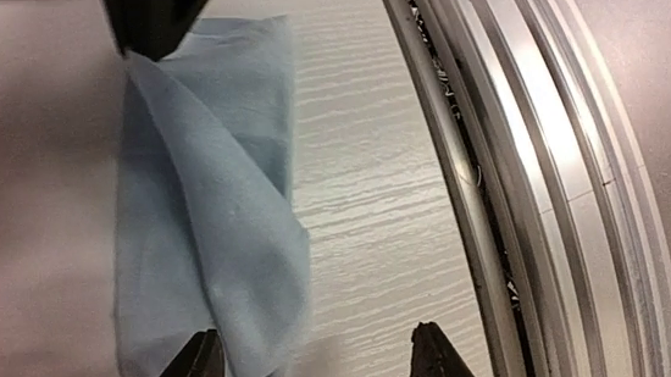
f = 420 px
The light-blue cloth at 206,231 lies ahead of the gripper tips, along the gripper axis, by 3.3cm.
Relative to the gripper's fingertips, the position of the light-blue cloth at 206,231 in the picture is higher.
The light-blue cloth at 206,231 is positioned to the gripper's left.
